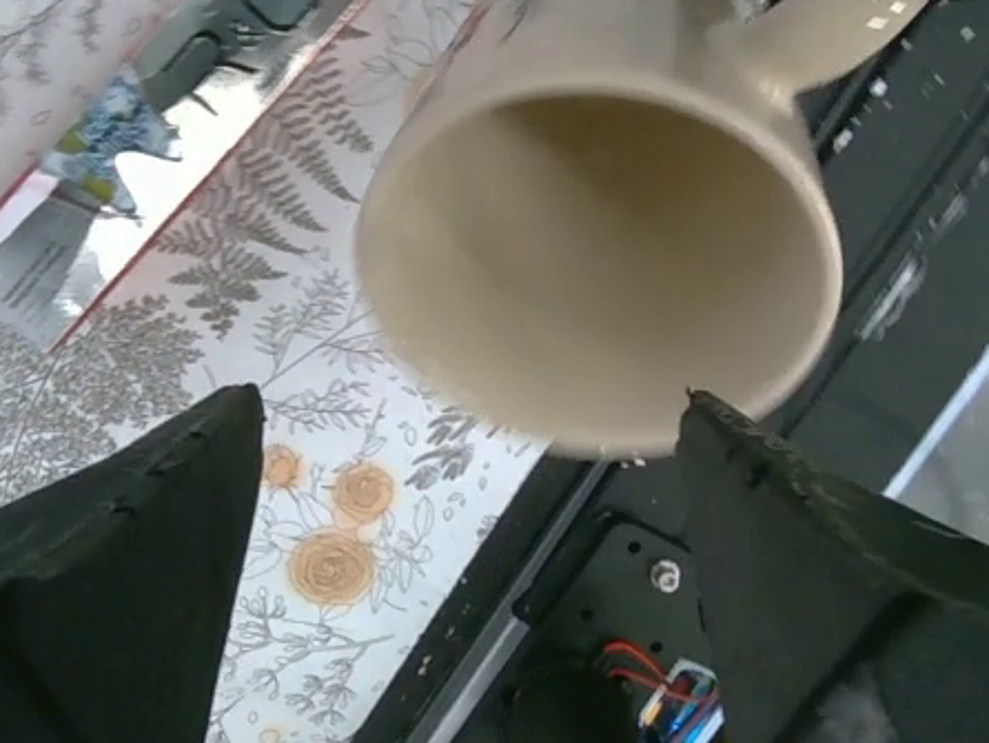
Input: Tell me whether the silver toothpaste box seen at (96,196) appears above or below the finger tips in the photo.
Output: The silver toothpaste box seen at (96,196) appears above the finger tips in the photo.
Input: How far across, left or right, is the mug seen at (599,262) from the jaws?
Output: 3.2 centimeters right, more or less.
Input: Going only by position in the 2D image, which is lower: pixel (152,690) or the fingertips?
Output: In the 2D image, pixel (152,690) appears lower than the fingertips.
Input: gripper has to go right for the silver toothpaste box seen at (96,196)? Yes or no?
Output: No
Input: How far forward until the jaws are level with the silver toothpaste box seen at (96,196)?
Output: 16.2 centimeters in the pointing direction.
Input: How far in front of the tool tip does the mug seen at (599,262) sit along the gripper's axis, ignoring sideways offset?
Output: Approx. 7.0 centimeters.
